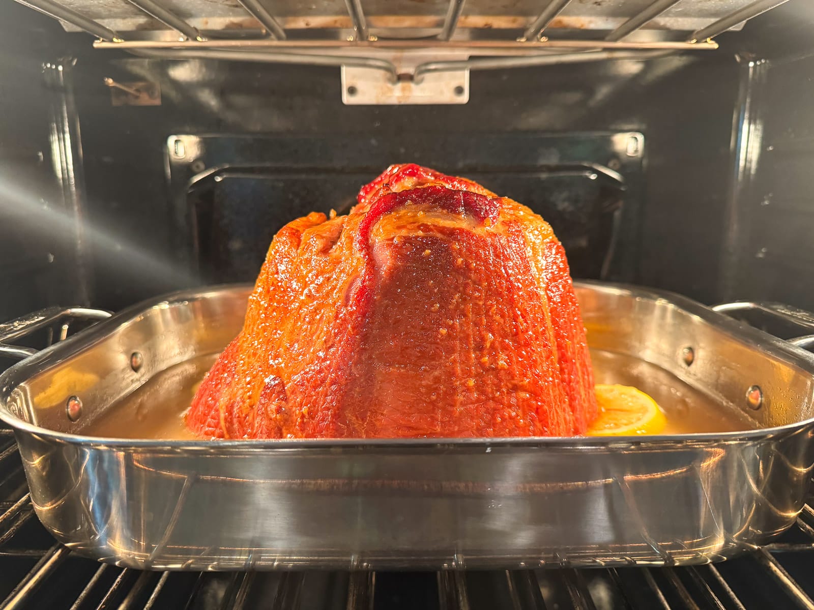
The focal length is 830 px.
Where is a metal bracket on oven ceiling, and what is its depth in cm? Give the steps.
Location: (405, 81)
Edge pixels: (342, 85), (467, 78)
Size in the image = sqrt((467 - 342)**2 + (85 - 78)**2) = 125 px
Actual size ~ 10.7 cm
Distance = focal length * actual size / size in the image = 830 * 10.7 / 125 = 71.0 cm
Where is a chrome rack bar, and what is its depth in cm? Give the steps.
Location: (406, 43)
Edge pixels: (93, 43), (714, 48)
Size in the image = sqrt((714 - 93)**2 + (48 - 43)**2) = 621 px
Actual size ~ 46.6 cm
Distance = focal length * actual size / size in the image = 830 * 46.6 / 621 = 62.3 cm
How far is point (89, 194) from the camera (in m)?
0.721
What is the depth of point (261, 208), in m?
0.738
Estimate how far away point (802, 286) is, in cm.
66.9
